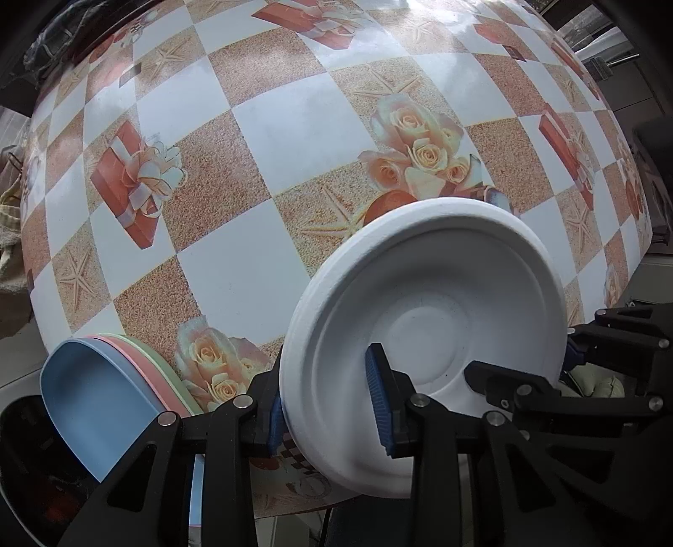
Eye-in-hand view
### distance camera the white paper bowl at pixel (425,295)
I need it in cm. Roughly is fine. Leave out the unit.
12

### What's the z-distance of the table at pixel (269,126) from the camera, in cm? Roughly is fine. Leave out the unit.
13

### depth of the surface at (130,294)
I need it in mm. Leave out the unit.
139

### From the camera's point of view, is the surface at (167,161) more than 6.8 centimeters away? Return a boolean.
true

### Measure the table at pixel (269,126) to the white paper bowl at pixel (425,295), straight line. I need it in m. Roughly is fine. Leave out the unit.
0.13

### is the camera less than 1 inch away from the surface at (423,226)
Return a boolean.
false

